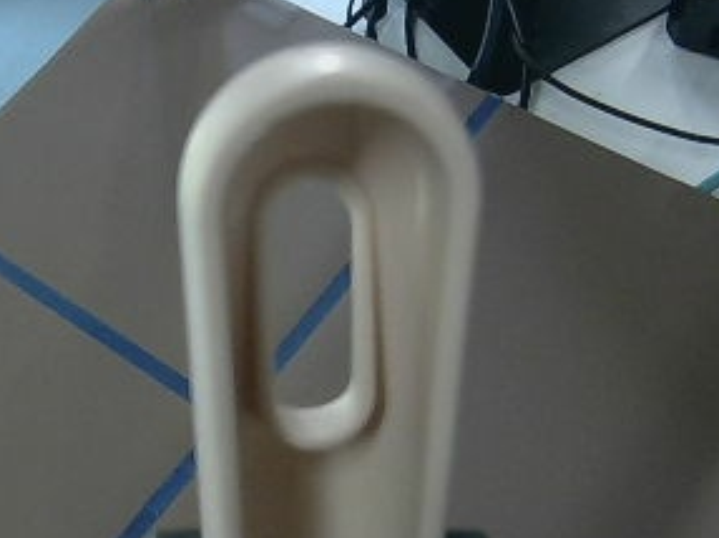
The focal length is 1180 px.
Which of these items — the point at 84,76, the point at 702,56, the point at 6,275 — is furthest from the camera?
the point at 702,56

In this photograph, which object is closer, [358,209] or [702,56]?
[358,209]

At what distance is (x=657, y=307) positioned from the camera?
0.58 metres

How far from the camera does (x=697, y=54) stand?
0.76 metres

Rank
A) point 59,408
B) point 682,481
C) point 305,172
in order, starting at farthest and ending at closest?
point 59,408 → point 682,481 → point 305,172

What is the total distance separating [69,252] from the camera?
61.7 centimetres

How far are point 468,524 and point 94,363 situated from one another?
0.20 metres

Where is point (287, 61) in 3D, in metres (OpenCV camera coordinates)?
(-0.008, -0.022, 0.125)

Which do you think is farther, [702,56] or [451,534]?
[702,56]

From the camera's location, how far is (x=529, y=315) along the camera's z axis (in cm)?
57.9

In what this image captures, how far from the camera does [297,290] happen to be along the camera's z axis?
538 mm

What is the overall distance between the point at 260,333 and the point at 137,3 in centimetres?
60.7

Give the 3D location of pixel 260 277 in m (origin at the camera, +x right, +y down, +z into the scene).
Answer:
(-0.012, 0.001, 0.138)

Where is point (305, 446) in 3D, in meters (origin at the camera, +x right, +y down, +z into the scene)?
(-0.007, 0.023, 0.152)

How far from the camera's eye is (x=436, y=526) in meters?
0.15

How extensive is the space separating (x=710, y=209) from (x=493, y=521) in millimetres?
197

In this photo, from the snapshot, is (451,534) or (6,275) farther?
(6,275)

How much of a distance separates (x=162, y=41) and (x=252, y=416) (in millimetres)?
575

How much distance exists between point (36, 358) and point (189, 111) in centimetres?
17.1

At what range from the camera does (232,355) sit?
0.450ft

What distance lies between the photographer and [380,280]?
141mm

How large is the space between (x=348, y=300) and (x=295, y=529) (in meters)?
0.38

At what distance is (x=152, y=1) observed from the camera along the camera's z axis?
713mm
